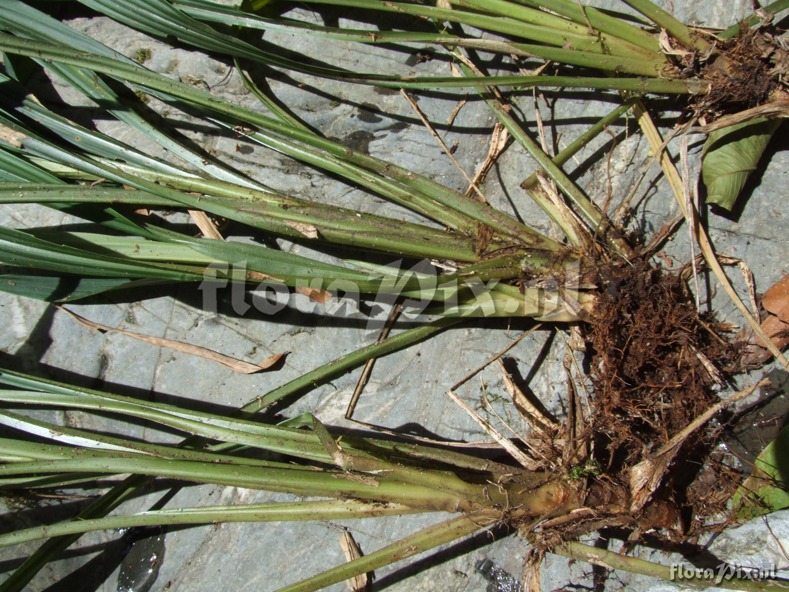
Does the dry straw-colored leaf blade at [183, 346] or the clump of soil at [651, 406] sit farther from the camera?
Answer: The dry straw-colored leaf blade
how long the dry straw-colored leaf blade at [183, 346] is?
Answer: 5.8 inches
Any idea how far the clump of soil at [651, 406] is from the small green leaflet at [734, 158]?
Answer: 5.8 inches
